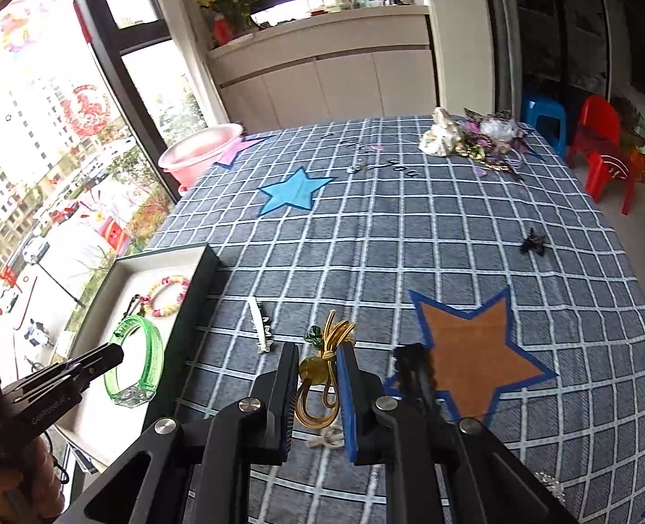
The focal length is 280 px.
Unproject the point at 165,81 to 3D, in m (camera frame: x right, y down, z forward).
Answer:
(-0.807, -0.968, 1.058)

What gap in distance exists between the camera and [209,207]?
46.0 cm

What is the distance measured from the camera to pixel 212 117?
4.316 feet

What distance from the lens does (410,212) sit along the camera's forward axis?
0.33 m

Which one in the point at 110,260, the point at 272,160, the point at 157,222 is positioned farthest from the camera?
the point at 157,222

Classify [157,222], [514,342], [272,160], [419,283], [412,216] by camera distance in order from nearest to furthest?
1. [514,342]
2. [419,283]
3. [412,216]
4. [272,160]
5. [157,222]

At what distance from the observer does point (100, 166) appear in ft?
2.71

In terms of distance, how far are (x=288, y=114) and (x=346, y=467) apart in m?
1.57

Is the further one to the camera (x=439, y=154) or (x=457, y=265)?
(x=439, y=154)

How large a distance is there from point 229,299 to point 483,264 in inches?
11.09

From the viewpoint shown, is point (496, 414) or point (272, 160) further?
point (272, 160)

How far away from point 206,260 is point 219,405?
0.573 feet

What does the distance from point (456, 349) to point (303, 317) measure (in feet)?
0.48

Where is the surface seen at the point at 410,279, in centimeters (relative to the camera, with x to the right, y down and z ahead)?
(8.8, 1.7, 26.6)

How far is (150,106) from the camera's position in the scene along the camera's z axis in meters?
1.00

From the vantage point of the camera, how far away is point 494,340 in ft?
0.66

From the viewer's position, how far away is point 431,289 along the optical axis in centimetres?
25.2

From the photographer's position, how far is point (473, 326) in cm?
21.7

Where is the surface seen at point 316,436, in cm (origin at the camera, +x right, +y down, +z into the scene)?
(-0.4, 13.5, 18.6)

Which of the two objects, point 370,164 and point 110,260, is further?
point 110,260

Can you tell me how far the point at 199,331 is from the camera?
0.28 m

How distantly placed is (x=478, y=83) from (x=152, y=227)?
5.533ft

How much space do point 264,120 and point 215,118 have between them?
278 mm
